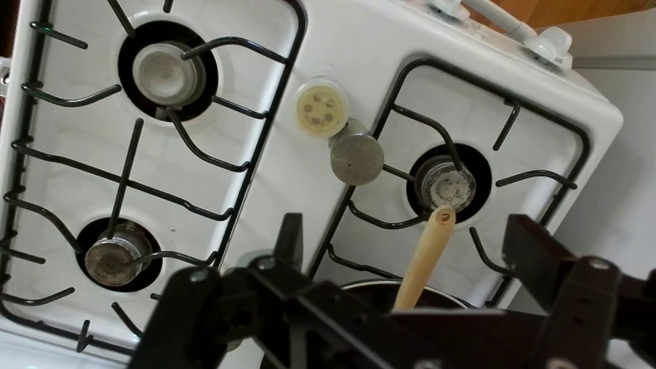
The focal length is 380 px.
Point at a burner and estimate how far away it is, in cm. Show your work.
Position in the image: (165, 81)
Opposite edges: (118, 69), (217, 72)
Span in pixels = √((217 − 118)² + (72 − 69)²) = 99 px
Real span ≈ 9.9 cm
Distance = focal length × real span / span in pixels = 380 × 9.9 / 99 = 38.0 cm
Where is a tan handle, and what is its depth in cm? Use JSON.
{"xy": [441, 223], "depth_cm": 30.1}
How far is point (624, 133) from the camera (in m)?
0.51
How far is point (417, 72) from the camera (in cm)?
38.5
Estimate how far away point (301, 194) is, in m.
0.41
